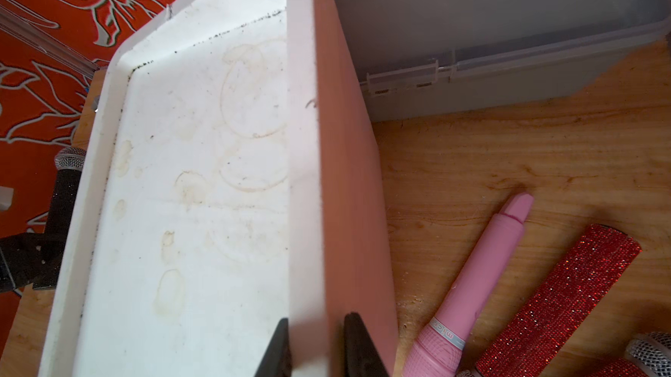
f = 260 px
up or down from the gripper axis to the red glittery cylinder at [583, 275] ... down
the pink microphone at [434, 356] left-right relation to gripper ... right
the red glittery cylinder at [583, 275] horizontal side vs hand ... right
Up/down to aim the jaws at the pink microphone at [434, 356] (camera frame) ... down
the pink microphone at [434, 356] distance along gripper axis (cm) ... 9.9
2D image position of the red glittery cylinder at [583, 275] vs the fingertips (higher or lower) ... higher
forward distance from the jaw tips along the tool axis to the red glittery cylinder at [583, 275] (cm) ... 12.1
